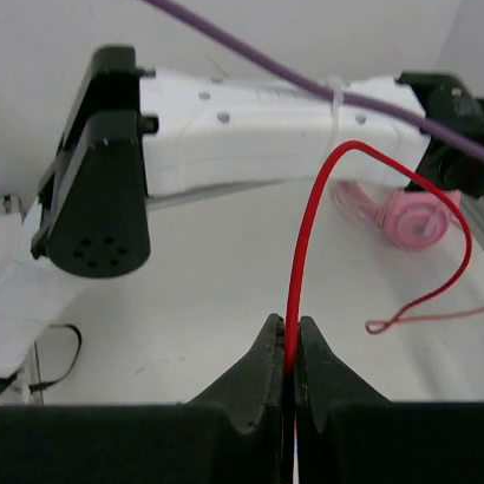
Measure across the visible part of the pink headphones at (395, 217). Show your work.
Physical size: about 17.6 cm
Opposite edges: (344, 210), (449, 226)
Apparent size = sqrt((449 - 344)^2 + (226 - 210)^2) = 106 px
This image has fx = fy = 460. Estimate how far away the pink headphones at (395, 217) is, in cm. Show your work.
Distance from the camera = focal length * physical size / apparent size = 460 * 17.6 / 106 = 76.4 cm
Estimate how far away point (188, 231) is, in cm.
73.6
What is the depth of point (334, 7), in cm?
73.3
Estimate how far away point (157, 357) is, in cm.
61.0
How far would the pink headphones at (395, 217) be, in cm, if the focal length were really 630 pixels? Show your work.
Distance from the camera = focal length * physical size / apparent size = 630 * 17.6 / 106 = 104.6 cm
